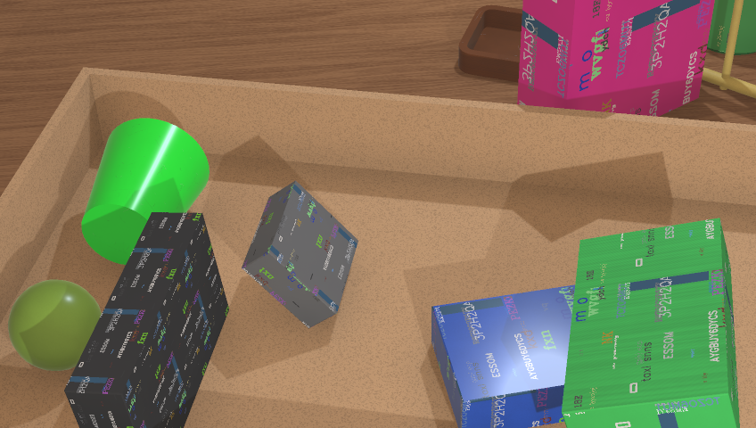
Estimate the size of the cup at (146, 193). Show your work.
Actual size ≈ 11.4 cm
Edges: (123, 264), (170, 123)
Size in the image = √((170 - 123)² + (264 - 123)²) = 149 px
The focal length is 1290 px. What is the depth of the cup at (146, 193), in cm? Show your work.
Distance from the camera = focal length × actual size / size in the image = 1290 × 11.4 / 149 = 98.7 cm
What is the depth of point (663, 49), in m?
1.085
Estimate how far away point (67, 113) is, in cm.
103.4
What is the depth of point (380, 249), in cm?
100.4
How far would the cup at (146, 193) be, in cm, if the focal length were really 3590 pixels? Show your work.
Distance from the camera = focal length × actual size / size in the image = 3590 × 11.4 / 149 = 274.7 cm
